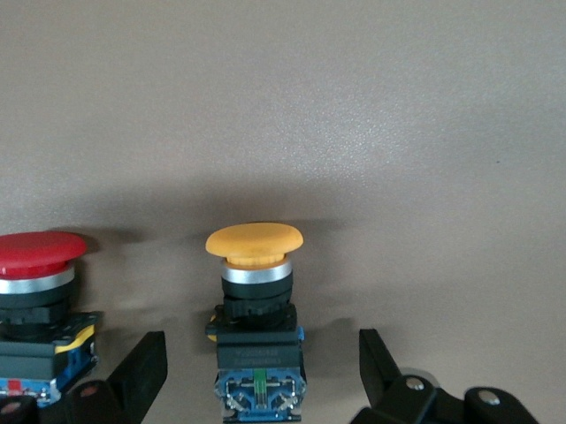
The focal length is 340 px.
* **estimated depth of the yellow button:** 13.8 cm
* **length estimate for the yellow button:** 3.9 cm
